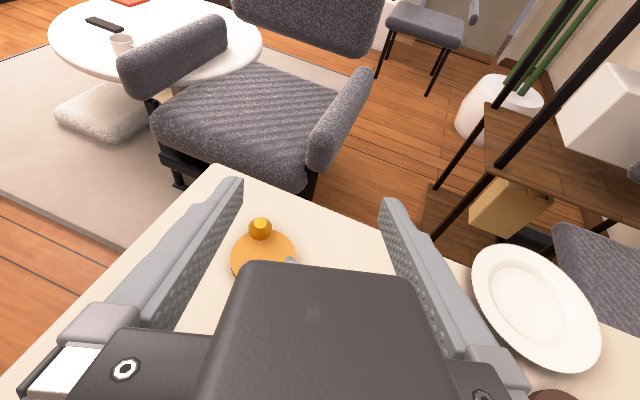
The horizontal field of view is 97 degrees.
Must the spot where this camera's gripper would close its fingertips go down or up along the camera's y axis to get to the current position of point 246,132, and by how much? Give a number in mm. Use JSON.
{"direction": "up", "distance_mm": 266}

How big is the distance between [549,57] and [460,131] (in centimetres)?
66.5

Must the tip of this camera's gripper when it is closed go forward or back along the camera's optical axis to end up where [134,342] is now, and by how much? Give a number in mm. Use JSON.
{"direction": "back", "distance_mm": 113}

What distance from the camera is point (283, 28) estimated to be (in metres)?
1.319

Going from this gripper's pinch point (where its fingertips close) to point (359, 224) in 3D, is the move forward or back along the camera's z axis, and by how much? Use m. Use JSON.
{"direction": "forward", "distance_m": 0.334}

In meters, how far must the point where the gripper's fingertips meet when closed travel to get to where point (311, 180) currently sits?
0.948

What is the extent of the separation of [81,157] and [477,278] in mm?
1839

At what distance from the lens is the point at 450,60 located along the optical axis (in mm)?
3165

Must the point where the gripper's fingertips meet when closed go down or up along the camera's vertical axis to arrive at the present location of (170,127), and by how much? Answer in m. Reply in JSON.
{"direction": "up", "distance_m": 0.284}

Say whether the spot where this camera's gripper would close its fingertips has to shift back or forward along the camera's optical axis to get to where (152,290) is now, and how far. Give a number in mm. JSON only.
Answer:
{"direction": "back", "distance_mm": 89}

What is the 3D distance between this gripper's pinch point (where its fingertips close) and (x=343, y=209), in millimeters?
1416

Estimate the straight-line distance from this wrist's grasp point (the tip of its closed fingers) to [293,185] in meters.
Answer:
0.919

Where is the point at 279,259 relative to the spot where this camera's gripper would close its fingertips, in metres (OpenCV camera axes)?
(-0.056, 0.088, 0.251)

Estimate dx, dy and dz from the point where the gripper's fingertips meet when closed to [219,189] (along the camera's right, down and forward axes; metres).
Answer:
(-0.046, -0.005, -0.025)

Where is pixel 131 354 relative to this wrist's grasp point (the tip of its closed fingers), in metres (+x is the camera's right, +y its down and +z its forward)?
(-0.031, 0.029, -0.116)

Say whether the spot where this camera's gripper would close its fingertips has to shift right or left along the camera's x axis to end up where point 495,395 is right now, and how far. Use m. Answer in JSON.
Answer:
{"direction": "right", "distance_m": 0.039}

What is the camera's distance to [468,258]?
57.03 inches

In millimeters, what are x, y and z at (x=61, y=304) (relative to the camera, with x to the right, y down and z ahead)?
(-970, 392, 1065)

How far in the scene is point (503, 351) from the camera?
7.7cm

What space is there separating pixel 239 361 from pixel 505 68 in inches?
165.40
